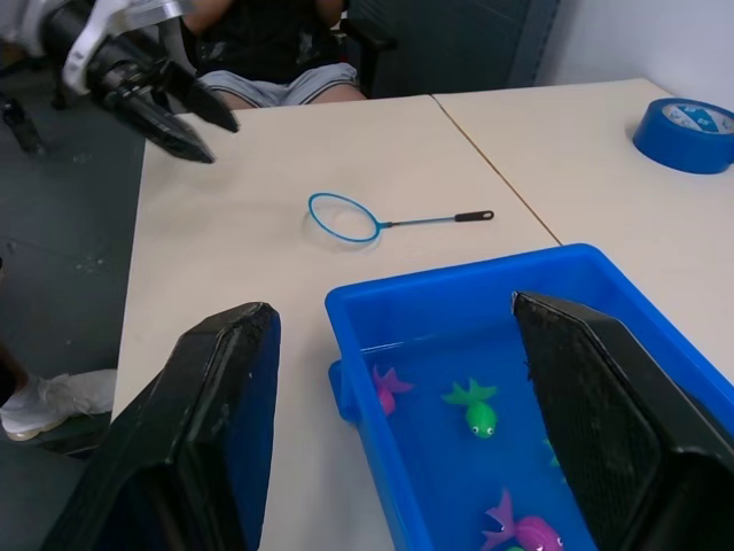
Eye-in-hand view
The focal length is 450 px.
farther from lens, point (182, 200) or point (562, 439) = point (182, 200)
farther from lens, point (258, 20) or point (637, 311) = point (258, 20)
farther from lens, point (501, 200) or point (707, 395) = point (501, 200)
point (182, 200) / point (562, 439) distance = 44.4 centimeters
